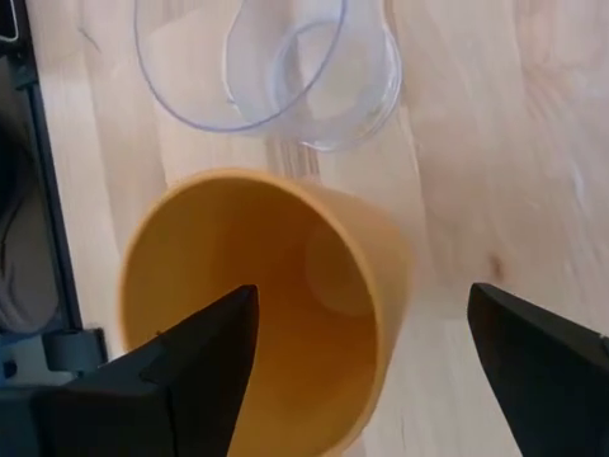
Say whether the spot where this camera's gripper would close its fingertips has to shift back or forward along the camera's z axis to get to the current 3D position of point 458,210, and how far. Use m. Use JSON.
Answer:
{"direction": "forward", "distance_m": 0.066}

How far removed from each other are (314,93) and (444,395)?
0.506 ft

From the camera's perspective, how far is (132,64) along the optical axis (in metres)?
0.244

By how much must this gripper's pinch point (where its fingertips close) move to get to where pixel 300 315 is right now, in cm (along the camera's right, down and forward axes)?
(-1.7, 2.1, 7.8)

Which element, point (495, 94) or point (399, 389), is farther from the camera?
point (399, 389)

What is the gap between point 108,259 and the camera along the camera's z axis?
0.873 feet

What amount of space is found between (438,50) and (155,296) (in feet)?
0.486

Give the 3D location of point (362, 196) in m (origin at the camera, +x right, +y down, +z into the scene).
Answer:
(0.027, -0.015, 0.192)

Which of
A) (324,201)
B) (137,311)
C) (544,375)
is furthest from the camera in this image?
(137,311)

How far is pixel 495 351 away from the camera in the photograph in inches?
3.53

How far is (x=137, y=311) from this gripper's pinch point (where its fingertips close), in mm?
65

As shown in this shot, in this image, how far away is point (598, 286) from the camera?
154 mm

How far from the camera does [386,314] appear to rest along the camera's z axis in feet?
0.307

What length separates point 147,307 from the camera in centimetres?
12.2

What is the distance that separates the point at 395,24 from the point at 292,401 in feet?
0.523

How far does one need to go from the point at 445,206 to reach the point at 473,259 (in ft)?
0.085

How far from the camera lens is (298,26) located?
7.80 inches

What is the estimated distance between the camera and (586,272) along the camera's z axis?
156mm

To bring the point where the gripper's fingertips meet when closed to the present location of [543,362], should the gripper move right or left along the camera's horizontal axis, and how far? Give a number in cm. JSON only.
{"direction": "right", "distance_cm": 2.8}

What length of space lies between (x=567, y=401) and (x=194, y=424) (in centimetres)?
6.3

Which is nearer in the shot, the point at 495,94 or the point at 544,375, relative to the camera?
the point at 544,375

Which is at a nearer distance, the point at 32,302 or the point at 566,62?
the point at 566,62

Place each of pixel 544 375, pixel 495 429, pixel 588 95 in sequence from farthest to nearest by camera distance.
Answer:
pixel 495 429
pixel 588 95
pixel 544 375

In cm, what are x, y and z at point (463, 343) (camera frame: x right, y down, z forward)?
(7.1, 5.1, 17.8)

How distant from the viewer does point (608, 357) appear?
0.063m

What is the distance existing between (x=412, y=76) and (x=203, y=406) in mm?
158

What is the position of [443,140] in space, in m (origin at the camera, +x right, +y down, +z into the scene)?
(0.060, -0.038, 0.174)
